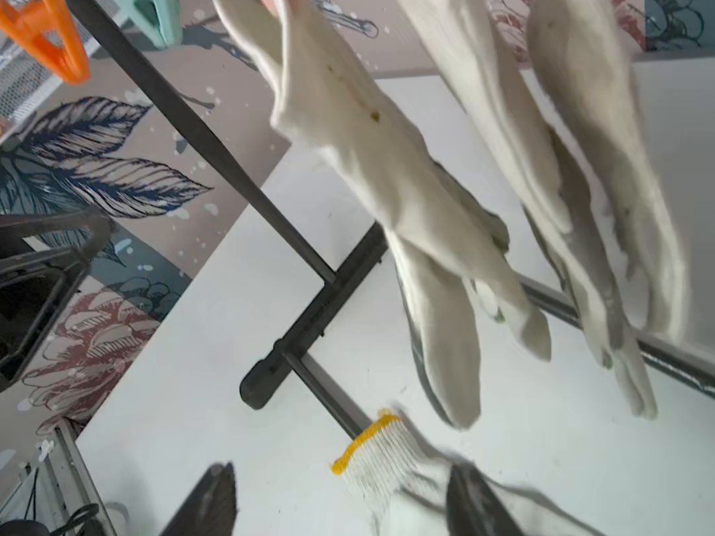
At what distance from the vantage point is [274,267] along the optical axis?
2.067 feet

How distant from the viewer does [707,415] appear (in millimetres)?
317

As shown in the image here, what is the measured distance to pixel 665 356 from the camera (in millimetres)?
340

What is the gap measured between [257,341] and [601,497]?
0.384 metres

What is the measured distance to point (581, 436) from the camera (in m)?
0.346

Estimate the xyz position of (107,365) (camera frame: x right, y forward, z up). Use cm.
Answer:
(-41.2, 73.1, -14.8)

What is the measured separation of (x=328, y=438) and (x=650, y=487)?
0.257m

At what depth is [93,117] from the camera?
24.74 inches

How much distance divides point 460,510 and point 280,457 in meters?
0.415

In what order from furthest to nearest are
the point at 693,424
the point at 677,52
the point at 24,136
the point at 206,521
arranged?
1. the point at 24,136
2. the point at 677,52
3. the point at 693,424
4. the point at 206,521

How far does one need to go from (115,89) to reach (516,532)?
29.43 inches

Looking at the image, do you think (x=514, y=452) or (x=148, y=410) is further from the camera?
(x=148, y=410)

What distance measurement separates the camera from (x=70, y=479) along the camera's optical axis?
2.003 feet

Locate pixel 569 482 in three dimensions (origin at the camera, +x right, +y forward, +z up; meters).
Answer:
(0.148, 0.337, -0.139)

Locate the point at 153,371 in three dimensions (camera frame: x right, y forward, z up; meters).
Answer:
(-0.297, 0.647, -0.137)

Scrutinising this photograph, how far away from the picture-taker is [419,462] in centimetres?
37.2

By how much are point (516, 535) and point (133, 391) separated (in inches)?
26.92

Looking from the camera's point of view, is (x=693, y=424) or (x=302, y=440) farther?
(x=302, y=440)

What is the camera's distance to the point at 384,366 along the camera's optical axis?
0.459m

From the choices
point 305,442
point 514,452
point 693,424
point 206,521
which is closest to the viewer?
point 206,521

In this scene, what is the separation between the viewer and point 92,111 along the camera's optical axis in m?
0.626

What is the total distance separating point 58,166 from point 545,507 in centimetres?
69.3

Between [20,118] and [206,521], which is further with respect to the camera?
[20,118]
